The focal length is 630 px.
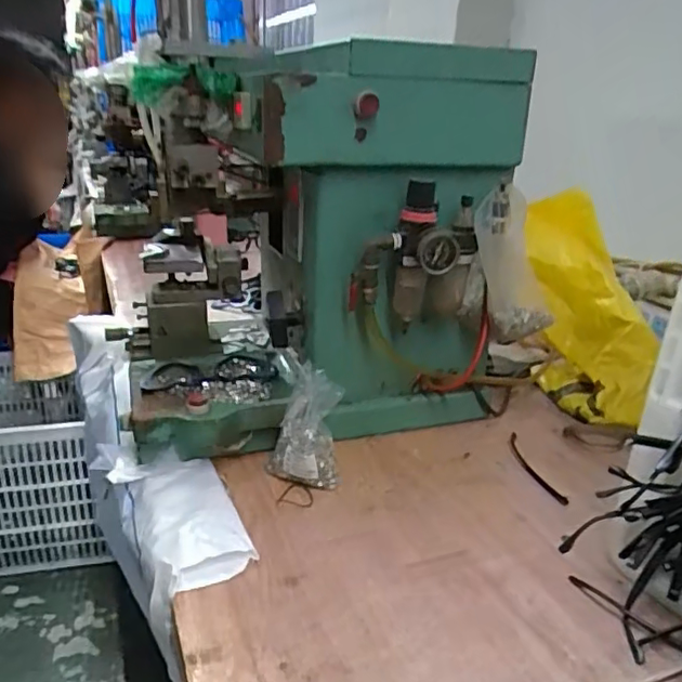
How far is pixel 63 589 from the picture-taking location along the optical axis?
1487mm

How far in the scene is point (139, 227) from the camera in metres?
1.73

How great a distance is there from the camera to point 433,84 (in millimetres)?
671

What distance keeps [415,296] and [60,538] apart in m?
1.25

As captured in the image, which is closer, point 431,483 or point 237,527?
point 237,527

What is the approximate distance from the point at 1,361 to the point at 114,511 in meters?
0.68

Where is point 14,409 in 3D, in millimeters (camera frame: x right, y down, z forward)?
(-996, 210, 1907)

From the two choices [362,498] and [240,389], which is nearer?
[362,498]

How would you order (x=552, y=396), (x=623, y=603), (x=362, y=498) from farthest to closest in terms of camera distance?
(x=552, y=396), (x=362, y=498), (x=623, y=603)

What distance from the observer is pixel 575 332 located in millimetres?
826

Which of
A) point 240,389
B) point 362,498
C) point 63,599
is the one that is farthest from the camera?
point 63,599

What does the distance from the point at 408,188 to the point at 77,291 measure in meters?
1.36

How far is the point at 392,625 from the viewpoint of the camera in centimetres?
47.5

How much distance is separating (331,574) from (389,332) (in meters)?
0.27

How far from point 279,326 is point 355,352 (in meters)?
0.11

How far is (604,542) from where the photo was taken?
537mm

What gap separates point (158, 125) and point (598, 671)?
68.8 centimetres

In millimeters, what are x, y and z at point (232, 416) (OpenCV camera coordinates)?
(-109, 76, 629)

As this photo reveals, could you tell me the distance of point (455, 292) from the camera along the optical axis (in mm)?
678

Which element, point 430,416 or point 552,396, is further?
point 552,396

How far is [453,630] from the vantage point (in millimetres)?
471

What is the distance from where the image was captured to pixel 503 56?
2.260 ft

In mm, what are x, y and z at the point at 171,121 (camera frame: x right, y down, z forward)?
(-193, -250, 712)
